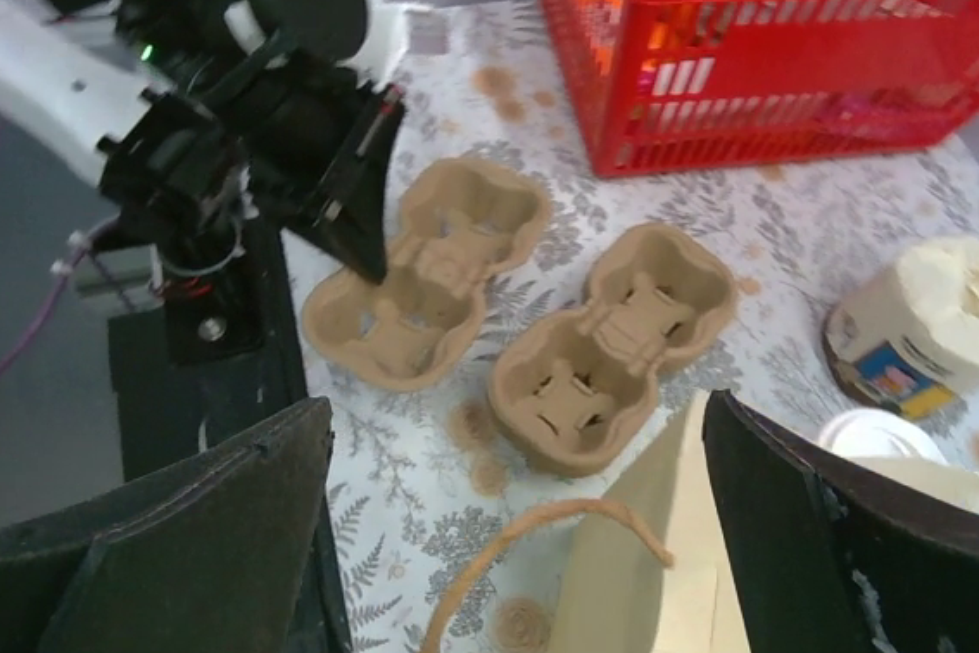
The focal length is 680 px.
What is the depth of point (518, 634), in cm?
45.3
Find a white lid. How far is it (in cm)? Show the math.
Position in the image: (862, 432)
Edges: (823, 431), (930, 438)
Apparent size = √((930 − 823)² + (438 − 431)²) = 107 px
Real size ≈ 6.6 cm
Distance = focal length × real size ÷ apparent size = 680 × 6.6 ÷ 107 = 41.9 cm
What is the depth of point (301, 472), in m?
0.128
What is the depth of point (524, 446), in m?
0.459
